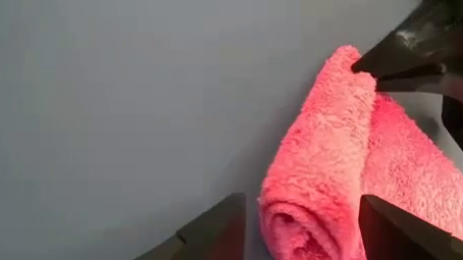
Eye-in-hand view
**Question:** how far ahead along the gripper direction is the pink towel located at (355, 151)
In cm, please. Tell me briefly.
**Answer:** Estimated 3.5 cm.

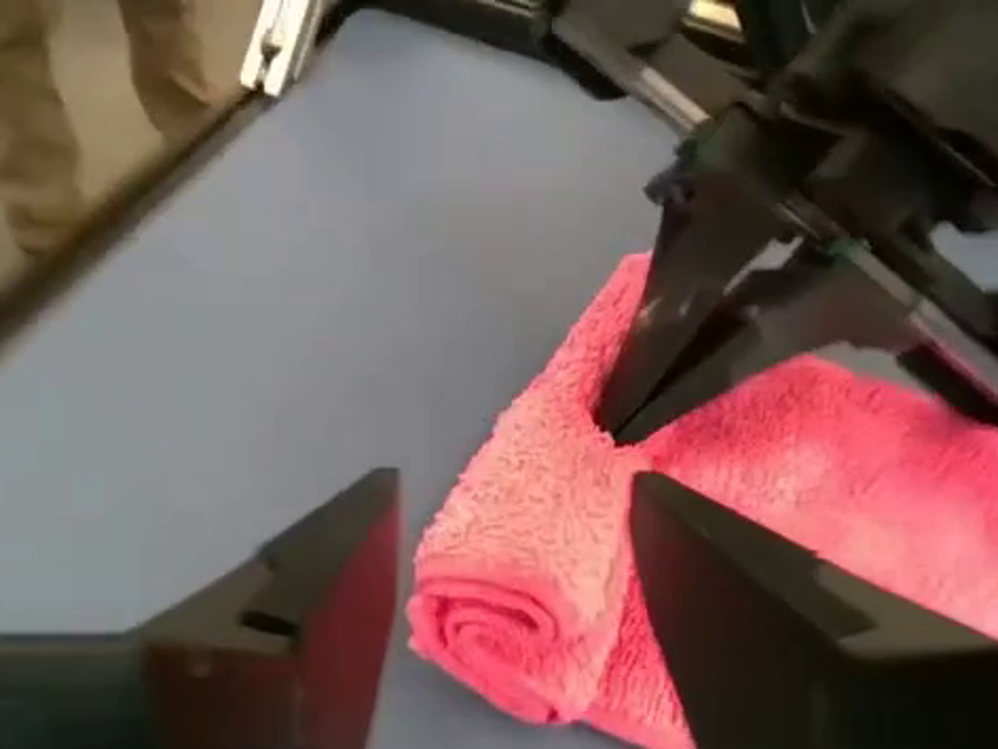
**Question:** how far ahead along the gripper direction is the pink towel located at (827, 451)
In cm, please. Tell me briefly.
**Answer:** Estimated 9.5 cm.

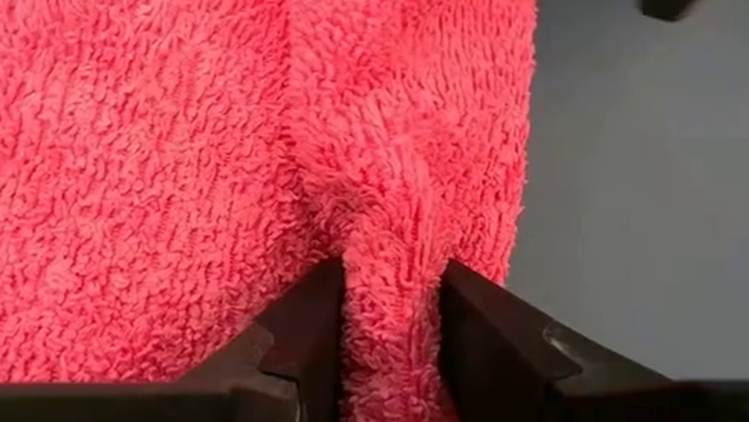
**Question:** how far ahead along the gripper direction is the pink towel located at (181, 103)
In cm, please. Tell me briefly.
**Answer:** Estimated 1.1 cm.

